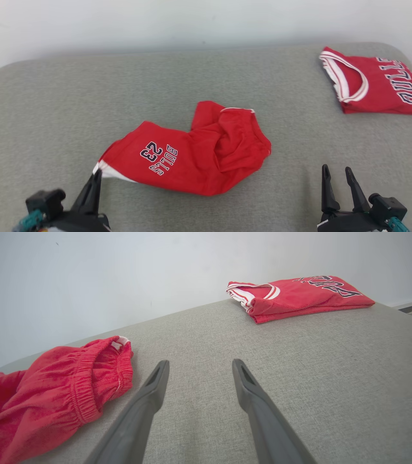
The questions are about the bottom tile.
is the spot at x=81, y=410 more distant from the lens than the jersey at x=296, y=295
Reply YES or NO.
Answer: NO
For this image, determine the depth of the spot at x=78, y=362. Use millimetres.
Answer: 180 mm
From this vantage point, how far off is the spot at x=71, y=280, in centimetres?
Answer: 48.7 cm
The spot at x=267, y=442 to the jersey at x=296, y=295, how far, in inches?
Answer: 10.7 in
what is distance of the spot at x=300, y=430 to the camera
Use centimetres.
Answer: 13.4 cm
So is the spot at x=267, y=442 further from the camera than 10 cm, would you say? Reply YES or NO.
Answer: NO
